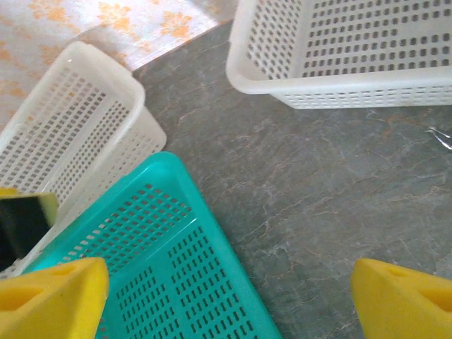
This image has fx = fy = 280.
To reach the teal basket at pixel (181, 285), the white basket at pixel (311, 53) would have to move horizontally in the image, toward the left.
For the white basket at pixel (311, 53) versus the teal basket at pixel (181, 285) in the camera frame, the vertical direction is up.
